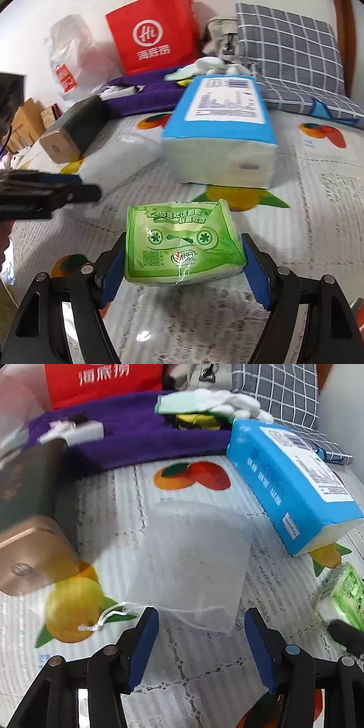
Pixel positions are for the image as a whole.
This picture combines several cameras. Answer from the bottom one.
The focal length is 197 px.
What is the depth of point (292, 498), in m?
0.14
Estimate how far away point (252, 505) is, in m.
0.19
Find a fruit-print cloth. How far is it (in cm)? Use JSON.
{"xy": [205, 675], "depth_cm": 11.5}
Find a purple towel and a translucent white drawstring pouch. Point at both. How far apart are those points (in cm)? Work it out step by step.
Purple towel: at (141, 433), depth: about 16.4 cm
Translucent white drawstring pouch: at (192, 564), depth: about 15.1 cm
Difference across the image: about 14.5 cm
Depth difference = 16.4 - 15.1 = 1.3 cm
Distance = sqrt(difference across the image^2 + depth difference^2) = sqrt(14.5^2 + 1.3^2) = 14.6 cm
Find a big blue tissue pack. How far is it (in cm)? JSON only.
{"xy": [295, 493], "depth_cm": 14.0}
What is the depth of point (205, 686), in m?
0.11
